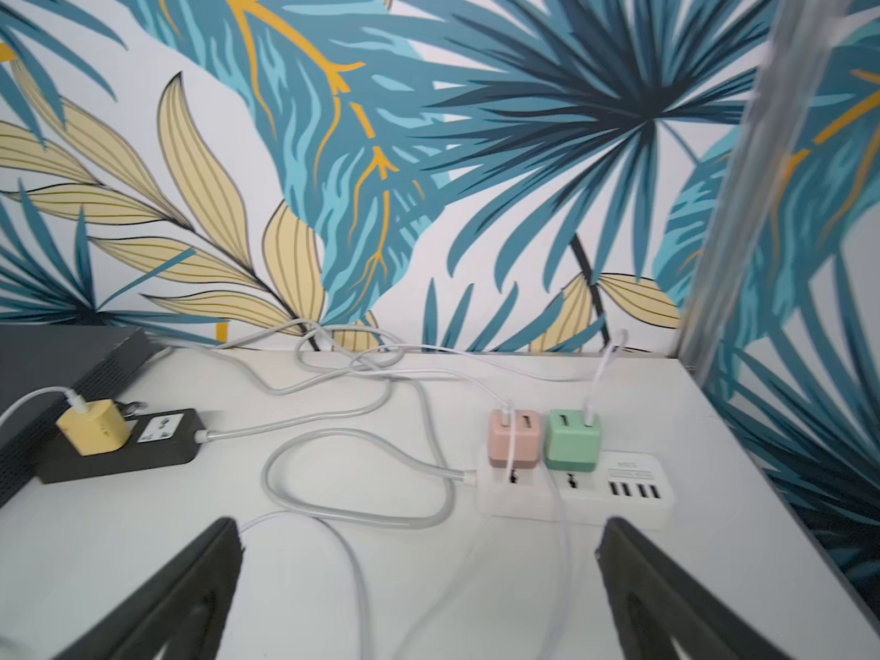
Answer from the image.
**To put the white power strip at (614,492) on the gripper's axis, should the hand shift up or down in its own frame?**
Down

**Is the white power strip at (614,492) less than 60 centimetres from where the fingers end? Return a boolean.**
True

